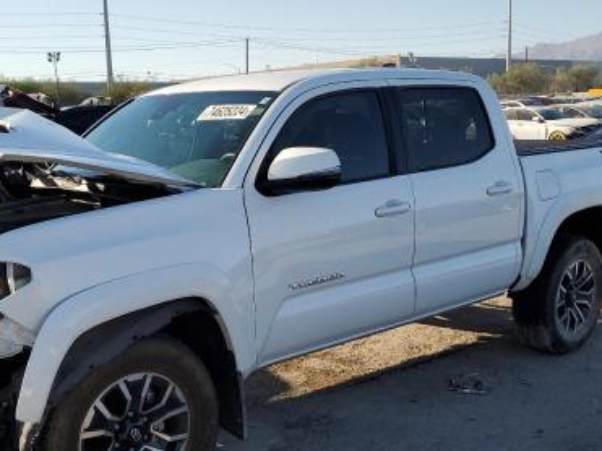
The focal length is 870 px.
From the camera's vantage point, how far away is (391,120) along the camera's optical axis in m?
5.17

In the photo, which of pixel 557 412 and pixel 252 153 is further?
pixel 557 412

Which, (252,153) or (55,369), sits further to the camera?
(252,153)

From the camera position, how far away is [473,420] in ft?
17.1

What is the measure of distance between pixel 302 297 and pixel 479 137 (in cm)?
197

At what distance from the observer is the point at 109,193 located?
427cm

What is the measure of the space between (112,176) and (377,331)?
185 centimetres

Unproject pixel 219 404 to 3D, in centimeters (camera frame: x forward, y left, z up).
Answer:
(420, 39, -87)

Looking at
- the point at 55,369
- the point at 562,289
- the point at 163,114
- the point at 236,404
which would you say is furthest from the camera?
the point at 562,289

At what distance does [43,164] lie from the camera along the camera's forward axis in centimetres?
427

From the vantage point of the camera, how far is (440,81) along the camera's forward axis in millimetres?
5659

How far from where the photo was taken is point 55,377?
11.3 ft

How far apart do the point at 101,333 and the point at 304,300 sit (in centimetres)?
122

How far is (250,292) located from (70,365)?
1011mm

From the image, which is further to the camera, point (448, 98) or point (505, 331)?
point (505, 331)

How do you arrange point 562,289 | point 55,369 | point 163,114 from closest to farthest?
point 55,369 < point 163,114 < point 562,289

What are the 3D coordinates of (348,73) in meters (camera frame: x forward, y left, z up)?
(5.07, -0.26, 0.86)

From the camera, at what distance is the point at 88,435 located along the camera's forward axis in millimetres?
3574

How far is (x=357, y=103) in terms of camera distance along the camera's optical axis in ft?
16.5

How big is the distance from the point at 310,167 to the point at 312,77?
886 mm

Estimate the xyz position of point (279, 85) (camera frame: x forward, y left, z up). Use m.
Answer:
(4.81, 0.12, 0.76)

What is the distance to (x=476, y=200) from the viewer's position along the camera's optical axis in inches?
219

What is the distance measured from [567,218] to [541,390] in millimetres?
1366
